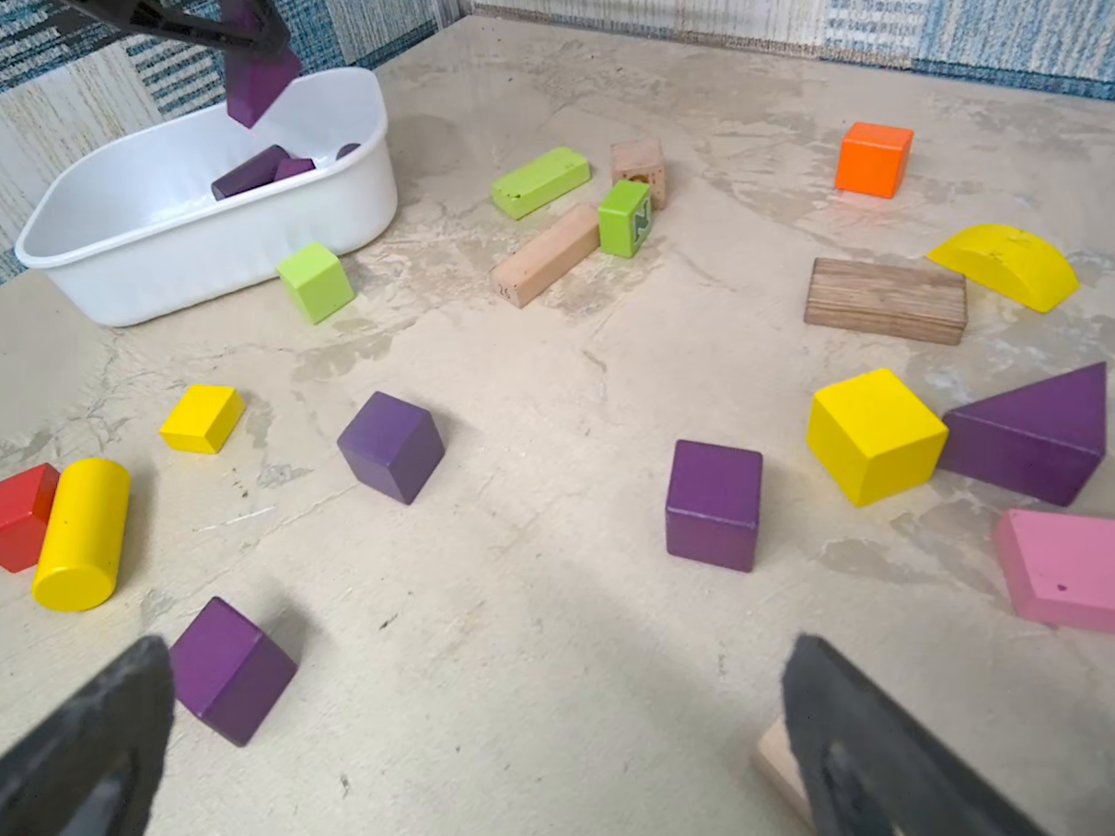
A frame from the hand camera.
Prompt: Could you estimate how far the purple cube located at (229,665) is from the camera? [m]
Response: 0.209

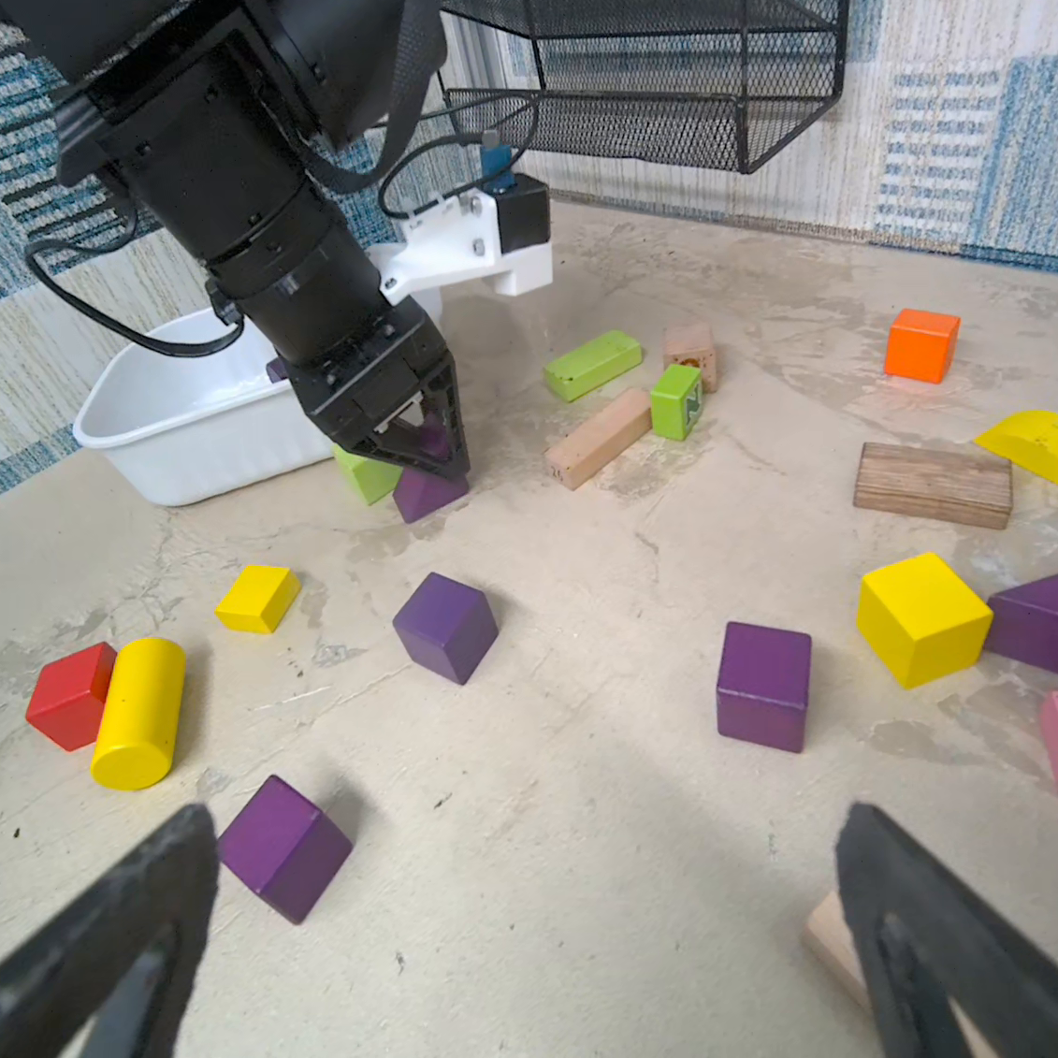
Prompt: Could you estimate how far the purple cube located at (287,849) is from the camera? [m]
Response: 0.214

